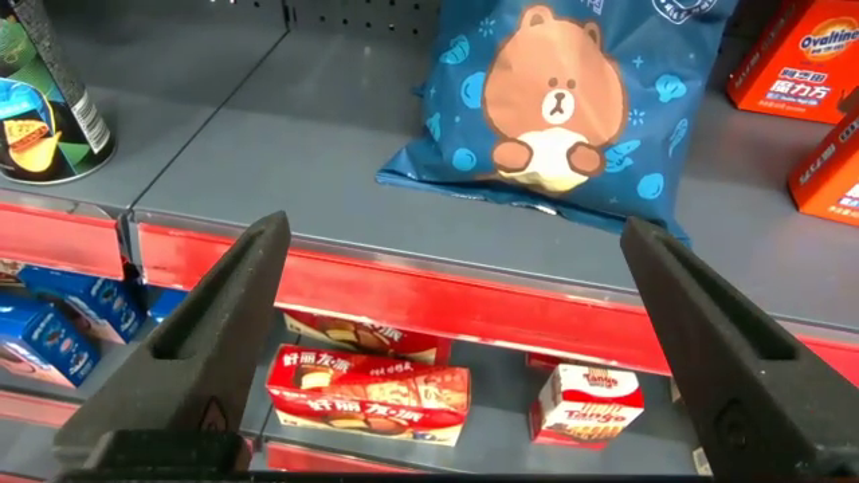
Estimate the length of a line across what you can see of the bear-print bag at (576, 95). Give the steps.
Physical size: about 16.4 cm
Edge pixels: (435, 66), (693, 119)
Size in the image = sqrt((693 - 435)^2 + (119 - 66)^2) = 263 px
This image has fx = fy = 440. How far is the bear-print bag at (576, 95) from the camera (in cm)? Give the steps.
Depth = focal length * physical size / size in the image = 440 * 16.4 / 263 = 27.4 cm
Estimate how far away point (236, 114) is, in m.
0.355
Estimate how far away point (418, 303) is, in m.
0.279
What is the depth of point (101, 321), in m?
0.607
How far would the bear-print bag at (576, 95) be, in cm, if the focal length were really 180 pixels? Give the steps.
Depth = focal length * physical size / size in the image = 180 * 16.4 / 263 = 11.2 cm
